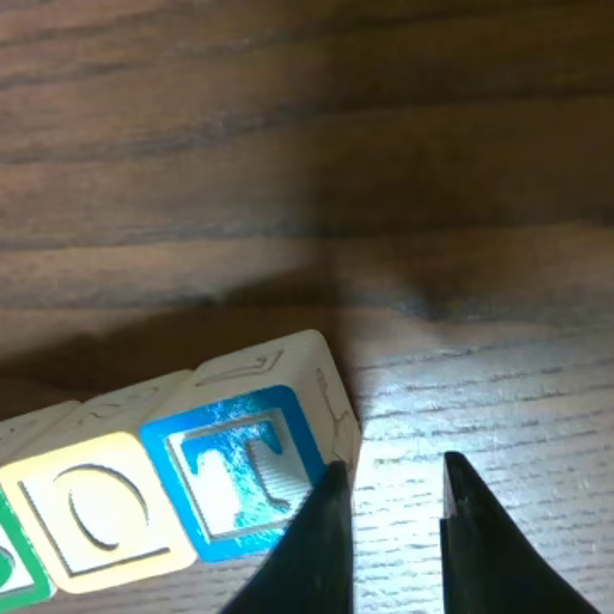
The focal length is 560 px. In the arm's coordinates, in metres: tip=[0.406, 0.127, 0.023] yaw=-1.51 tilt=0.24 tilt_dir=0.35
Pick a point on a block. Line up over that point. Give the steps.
Block: pixel (254, 423)
Where the gripper would land: (390, 428)
Gap right in the image ≈ -0.021 m
Gap up in the image ≈ 0.014 m
Image right, in the arm's axes = (cos(yaw), sin(yaw)) = (cos(-1.51), sin(-1.51)) = (0.061, -0.998)
Image up, in the arm's axes = (-sin(yaw), cos(yaw)) = (0.998, 0.061)
Move = gap right × image right + gap up × image up = -0.021 × (0.061, -0.998) + 0.014 × (0.998, 0.061) = (0.013, 0.022) m
Goal = tip + move = (0.406, 0.127) + (0.013, 0.022) = (0.419, 0.149) m
Distance to move = √(0.013² + 0.022²) = 0.026 m
Lined up already (within 0.02 m)? 0.026 ≥ 0.02, so no
